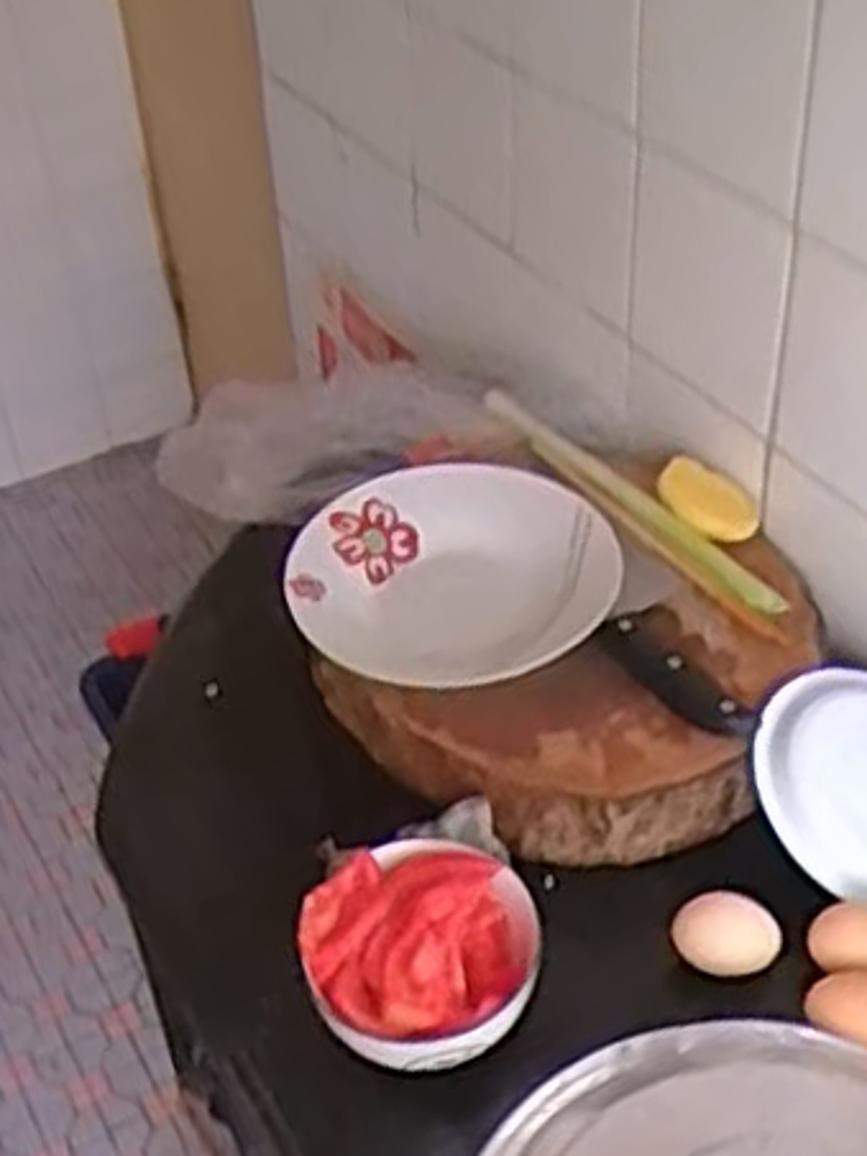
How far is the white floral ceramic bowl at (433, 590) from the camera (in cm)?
94.6
